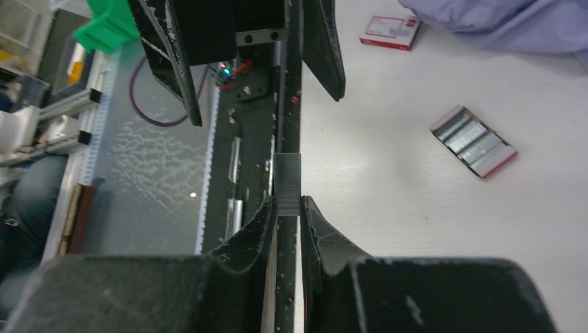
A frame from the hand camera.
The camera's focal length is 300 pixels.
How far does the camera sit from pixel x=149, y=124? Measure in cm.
The depth is 59.0 cm.
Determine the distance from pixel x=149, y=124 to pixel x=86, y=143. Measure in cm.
Somewhere around 21.8 cm.
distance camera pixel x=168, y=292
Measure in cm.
About 3.2 cm.
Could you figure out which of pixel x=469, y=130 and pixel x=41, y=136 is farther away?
Probably pixel x=41, y=136.
